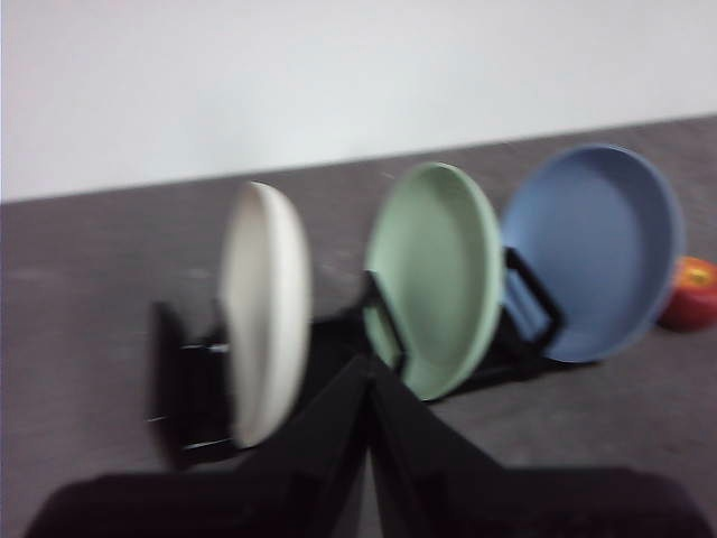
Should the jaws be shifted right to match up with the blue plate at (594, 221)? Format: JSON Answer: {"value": true}
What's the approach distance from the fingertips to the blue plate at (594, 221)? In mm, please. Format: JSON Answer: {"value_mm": 371}
